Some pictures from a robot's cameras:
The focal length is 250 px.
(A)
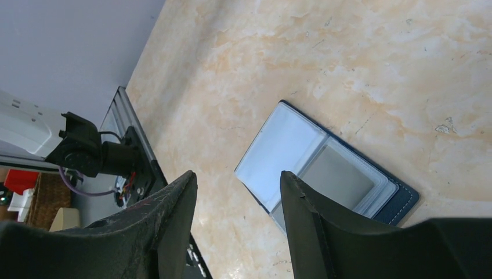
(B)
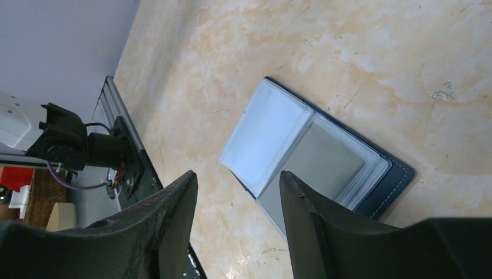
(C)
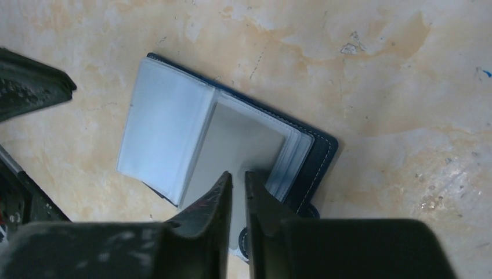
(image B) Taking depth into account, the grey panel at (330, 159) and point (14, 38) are 0.717 m apart.
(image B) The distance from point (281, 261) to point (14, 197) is 1.405 m.
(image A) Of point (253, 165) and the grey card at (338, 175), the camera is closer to the grey card at (338, 175).
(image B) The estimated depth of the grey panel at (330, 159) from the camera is 0.184 m.
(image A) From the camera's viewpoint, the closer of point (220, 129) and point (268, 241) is point (268, 241).
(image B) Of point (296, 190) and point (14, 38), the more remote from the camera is point (14, 38).
